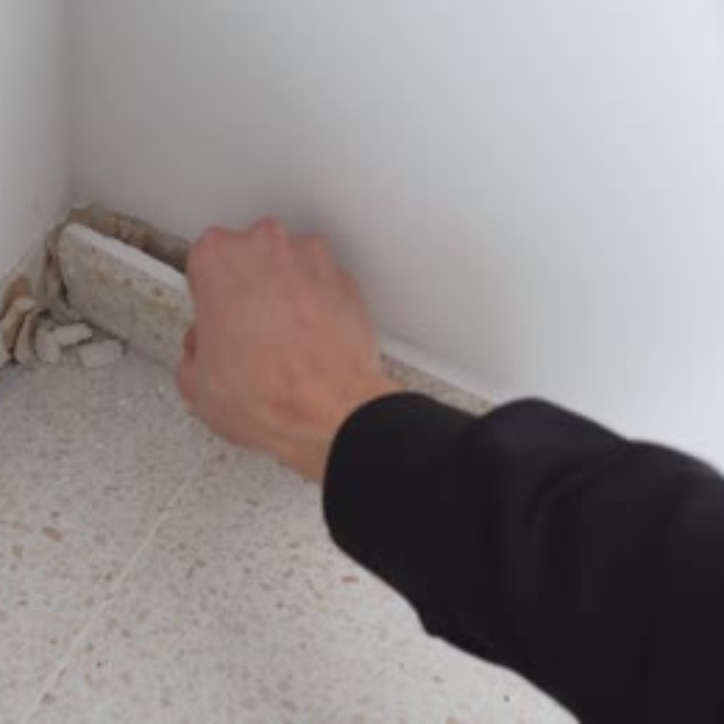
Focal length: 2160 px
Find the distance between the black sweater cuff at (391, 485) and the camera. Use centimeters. 101.0 cm
